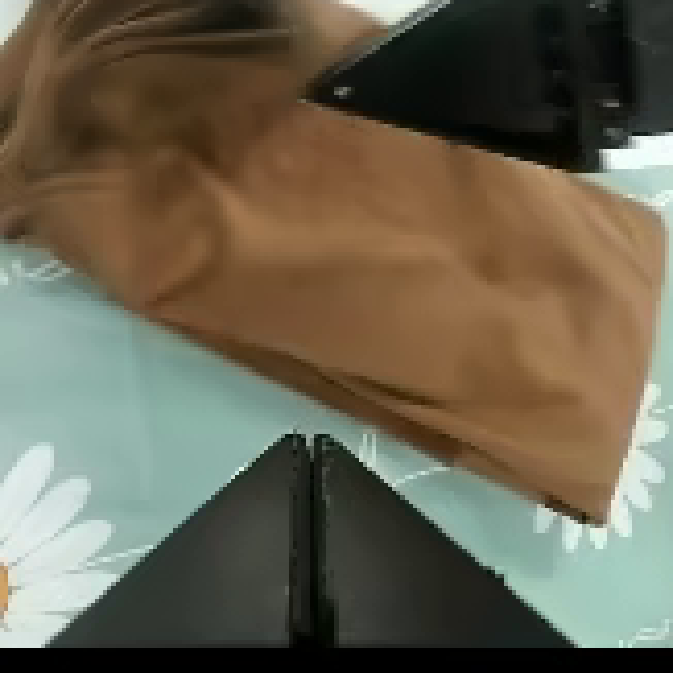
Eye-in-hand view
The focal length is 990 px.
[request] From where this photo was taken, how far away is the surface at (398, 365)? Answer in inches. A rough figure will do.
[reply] roughly 18 inches
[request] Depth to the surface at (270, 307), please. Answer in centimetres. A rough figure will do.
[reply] roughly 42 centimetres
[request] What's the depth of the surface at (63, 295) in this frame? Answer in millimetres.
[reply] roughly 379 millimetres
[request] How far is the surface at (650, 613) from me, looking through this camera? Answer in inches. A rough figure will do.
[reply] roughly 21 inches
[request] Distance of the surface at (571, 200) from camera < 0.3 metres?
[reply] no
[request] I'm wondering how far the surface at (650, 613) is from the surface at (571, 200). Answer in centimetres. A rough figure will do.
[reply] roughly 22 centimetres
